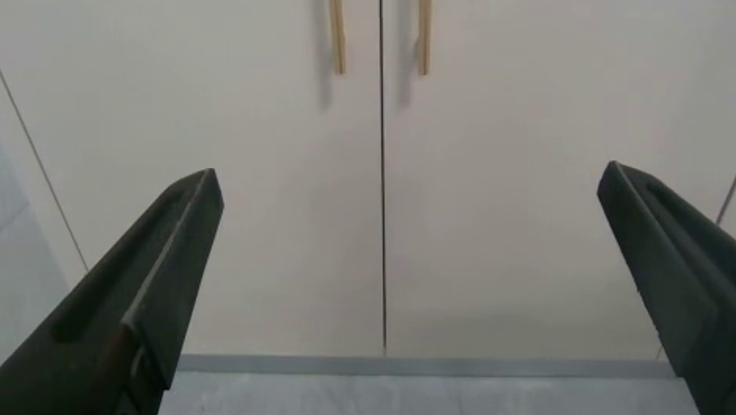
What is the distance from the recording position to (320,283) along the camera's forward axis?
2.281 ft

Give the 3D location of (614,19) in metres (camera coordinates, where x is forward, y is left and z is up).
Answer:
(0.483, -0.239, 0.181)

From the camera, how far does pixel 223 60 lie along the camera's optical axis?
52.2 centimetres

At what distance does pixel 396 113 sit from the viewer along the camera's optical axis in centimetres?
54.9

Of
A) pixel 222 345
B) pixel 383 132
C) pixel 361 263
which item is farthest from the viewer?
pixel 222 345

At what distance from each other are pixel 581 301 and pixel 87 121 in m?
0.66

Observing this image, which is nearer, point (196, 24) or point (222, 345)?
point (196, 24)

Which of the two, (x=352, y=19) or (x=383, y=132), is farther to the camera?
(x=383, y=132)

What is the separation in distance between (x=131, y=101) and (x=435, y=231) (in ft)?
1.25

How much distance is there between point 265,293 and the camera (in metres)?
0.71

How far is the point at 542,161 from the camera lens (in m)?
0.57

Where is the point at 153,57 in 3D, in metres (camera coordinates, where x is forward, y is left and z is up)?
(0.523, 0.219, 0.154)

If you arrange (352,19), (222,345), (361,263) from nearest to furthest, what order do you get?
1. (352,19)
2. (361,263)
3. (222,345)

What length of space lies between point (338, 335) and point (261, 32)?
44.3 centimetres

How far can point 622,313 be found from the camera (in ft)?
2.32

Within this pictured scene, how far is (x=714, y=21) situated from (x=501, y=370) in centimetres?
57.7

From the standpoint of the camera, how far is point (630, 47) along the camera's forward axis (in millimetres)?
498

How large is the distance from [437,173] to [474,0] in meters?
0.19

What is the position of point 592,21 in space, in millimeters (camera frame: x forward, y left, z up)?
(485, -218, 180)

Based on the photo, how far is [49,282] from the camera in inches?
26.45

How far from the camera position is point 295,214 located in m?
0.63

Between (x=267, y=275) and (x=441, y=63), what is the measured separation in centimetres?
36.0
